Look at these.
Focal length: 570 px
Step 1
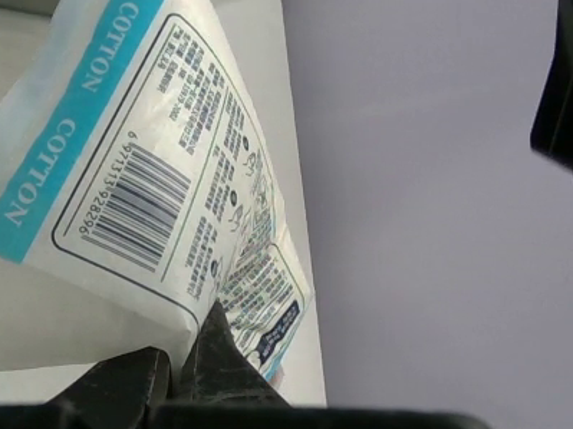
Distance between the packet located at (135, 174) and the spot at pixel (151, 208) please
0.3 inches
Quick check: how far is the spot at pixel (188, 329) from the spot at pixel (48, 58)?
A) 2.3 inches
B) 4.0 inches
A
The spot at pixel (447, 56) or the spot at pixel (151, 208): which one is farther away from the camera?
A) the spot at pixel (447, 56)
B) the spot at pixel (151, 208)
A
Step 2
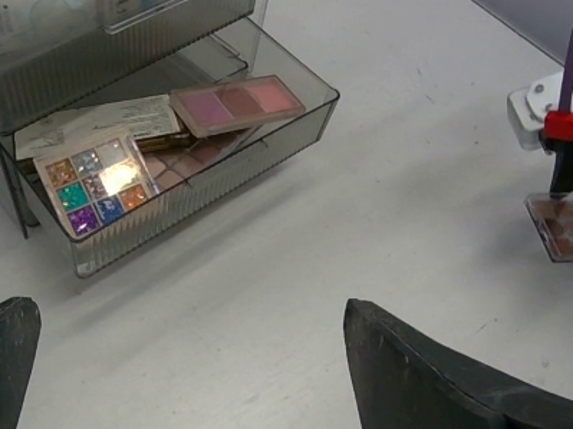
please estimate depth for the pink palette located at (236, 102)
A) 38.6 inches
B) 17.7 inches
B
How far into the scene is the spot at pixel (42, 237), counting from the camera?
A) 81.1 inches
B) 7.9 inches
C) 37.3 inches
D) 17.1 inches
D
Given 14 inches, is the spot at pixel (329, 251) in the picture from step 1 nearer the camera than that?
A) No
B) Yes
A
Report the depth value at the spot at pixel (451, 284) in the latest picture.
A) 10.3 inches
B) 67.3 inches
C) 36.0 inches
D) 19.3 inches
D
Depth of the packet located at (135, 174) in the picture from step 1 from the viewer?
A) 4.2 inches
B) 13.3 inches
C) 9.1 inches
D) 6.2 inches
A
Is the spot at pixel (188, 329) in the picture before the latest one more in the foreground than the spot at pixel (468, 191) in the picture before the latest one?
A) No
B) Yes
B
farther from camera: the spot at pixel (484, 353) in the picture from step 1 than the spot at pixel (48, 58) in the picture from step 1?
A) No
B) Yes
B
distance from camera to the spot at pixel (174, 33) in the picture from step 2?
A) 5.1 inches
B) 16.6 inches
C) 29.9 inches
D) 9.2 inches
B
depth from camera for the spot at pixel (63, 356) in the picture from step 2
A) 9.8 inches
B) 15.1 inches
B
